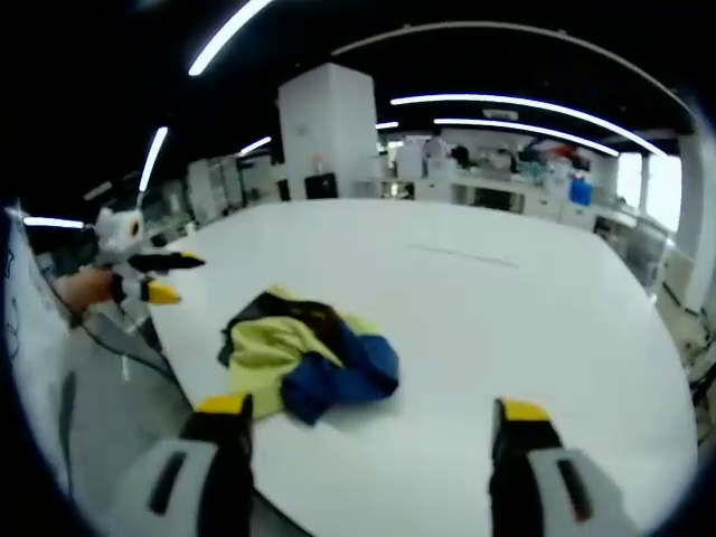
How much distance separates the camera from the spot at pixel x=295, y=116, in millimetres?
Around 2447 mm.
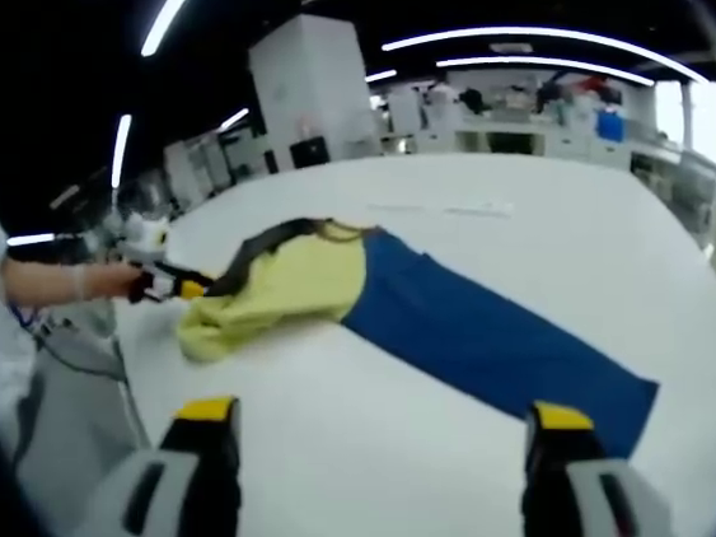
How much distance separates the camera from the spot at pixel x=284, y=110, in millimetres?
Around 2678 mm.
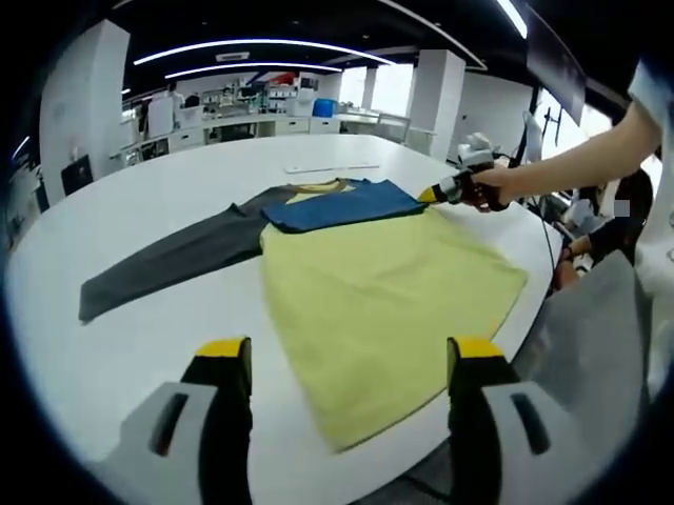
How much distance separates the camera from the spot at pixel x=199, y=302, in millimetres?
Around 199 mm.
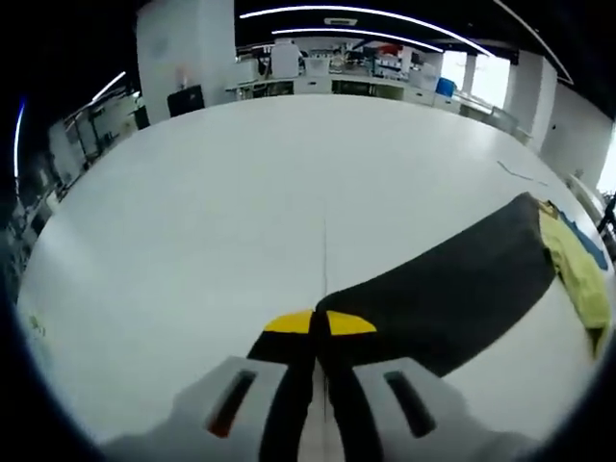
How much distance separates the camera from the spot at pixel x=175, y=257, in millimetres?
Around 167 mm.
